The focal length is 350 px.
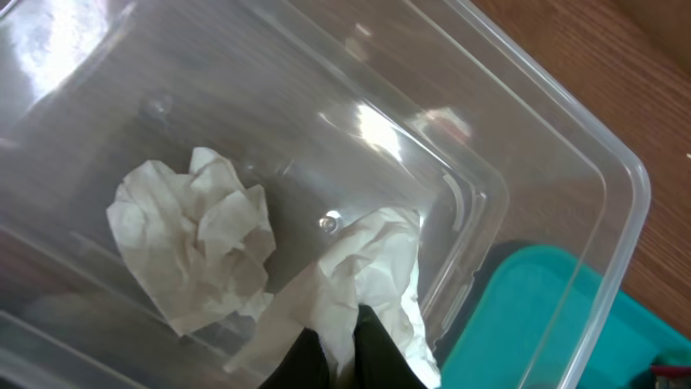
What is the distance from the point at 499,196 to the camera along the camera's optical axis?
0.251 metres

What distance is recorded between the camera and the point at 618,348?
10.60 inches

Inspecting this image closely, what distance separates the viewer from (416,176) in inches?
9.28

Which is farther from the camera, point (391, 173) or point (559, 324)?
point (559, 324)

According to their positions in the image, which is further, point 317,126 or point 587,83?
point 587,83

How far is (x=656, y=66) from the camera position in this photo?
0.299 metres

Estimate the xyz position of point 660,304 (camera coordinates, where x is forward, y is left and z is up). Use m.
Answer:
(0.287, -0.259, -0.090)

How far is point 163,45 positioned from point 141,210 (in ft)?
0.326

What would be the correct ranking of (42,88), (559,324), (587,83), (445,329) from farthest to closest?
(587,83)
(559,324)
(445,329)
(42,88)

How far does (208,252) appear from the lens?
0.143 m

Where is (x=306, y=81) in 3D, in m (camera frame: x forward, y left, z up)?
(0.222, 0.026, 0.072)

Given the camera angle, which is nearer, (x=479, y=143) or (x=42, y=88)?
(x=42, y=88)

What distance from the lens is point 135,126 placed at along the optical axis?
19.6cm

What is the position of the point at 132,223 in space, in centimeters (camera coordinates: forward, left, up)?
(17.1, 10.5, -1.3)

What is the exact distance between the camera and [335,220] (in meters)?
0.220

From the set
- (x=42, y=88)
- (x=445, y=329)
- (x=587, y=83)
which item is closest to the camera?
(x=42, y=88)

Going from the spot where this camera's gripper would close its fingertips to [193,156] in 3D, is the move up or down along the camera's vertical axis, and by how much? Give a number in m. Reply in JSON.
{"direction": "up", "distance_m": 0.055}

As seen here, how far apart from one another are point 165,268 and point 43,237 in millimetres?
74

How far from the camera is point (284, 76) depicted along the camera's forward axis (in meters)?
0.219

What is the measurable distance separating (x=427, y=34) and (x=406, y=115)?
63 millimetres

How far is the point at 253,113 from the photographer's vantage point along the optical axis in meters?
0.213

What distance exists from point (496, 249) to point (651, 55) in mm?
227

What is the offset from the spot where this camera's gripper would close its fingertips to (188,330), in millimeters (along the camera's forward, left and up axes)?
(65, 72, -28)

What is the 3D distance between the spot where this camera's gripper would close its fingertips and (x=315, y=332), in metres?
0.022

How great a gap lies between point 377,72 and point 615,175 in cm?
14.7

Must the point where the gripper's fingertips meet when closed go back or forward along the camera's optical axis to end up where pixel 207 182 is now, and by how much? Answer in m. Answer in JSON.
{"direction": "forward", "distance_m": 0.084}
